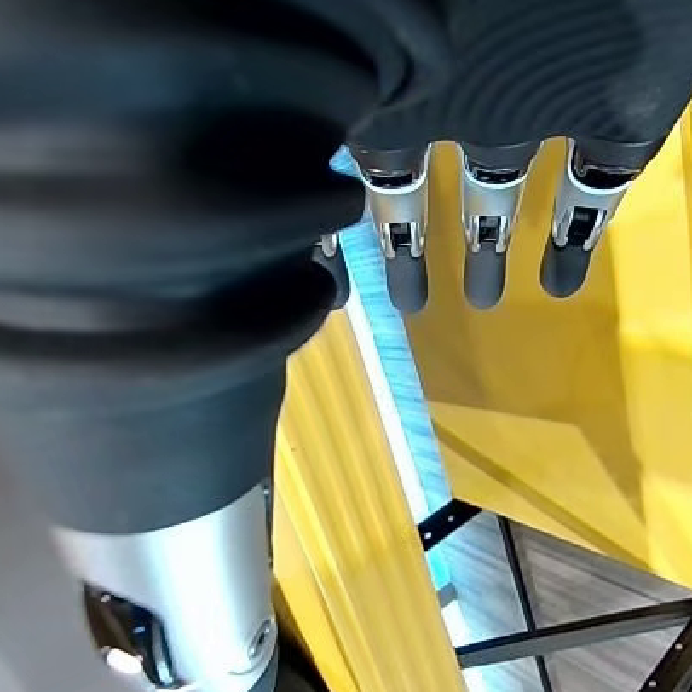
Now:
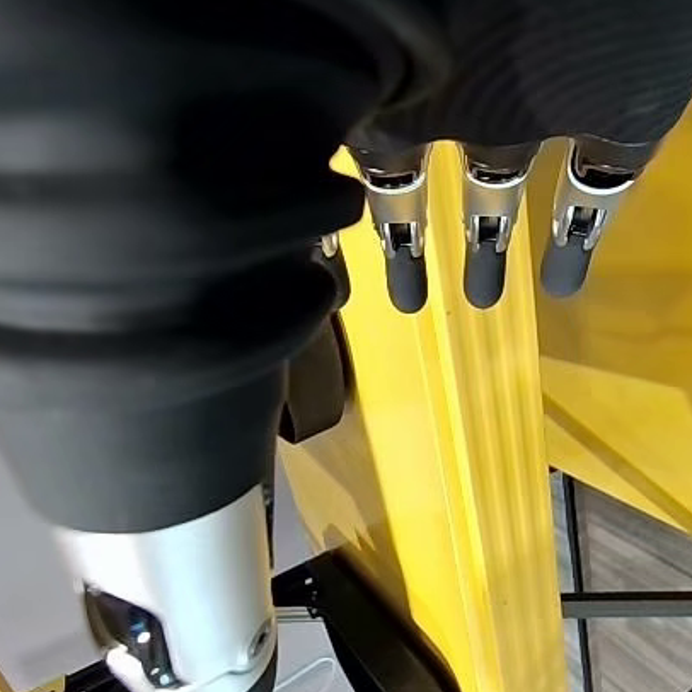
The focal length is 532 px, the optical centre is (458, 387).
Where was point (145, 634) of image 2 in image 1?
on the gripper
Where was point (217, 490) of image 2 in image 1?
on the gripper
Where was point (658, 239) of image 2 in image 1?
[532, 294]
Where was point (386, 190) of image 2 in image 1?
on the gripper
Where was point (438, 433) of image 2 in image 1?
[308, 554]
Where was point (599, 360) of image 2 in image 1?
[503, 405]
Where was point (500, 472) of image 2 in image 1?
[373, 577]
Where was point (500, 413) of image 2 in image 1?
[363, 525]
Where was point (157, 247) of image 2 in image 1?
on the gripper
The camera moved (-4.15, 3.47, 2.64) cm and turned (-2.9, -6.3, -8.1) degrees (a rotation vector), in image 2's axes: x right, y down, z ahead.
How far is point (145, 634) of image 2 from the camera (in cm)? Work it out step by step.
In image 1: it moves with the camera, so can't triangulate
Estimated depth ≈ 7.6 cm
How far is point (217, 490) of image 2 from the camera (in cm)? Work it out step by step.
In image 1: it moves with the camera, so can't triangulate
Estimated depth ≈ 6.8 cm
